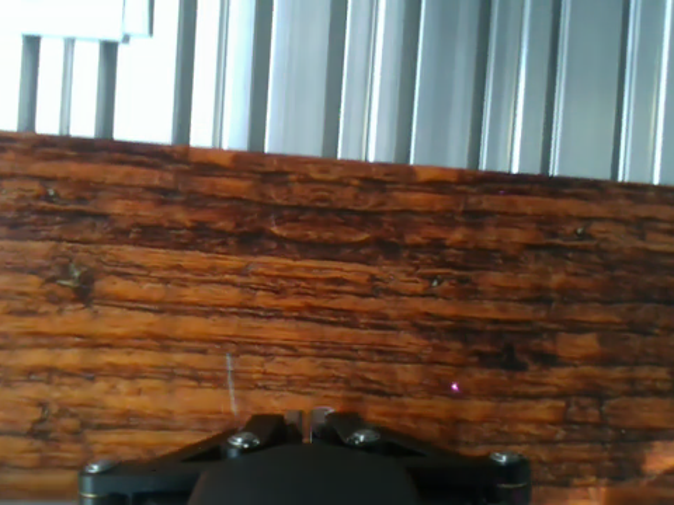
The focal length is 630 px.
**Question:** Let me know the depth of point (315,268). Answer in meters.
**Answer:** 0.345 m from the camera.

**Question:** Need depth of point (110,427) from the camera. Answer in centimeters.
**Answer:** I'd estimate 33.7 cm.

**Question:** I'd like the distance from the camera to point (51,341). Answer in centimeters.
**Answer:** Point (51,341) sits about 33.4 cm away.

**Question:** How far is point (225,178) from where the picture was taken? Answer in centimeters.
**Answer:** Maybe 33.9 cm.

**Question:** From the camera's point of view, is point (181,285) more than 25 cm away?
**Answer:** yes

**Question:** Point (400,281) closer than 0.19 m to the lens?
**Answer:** no

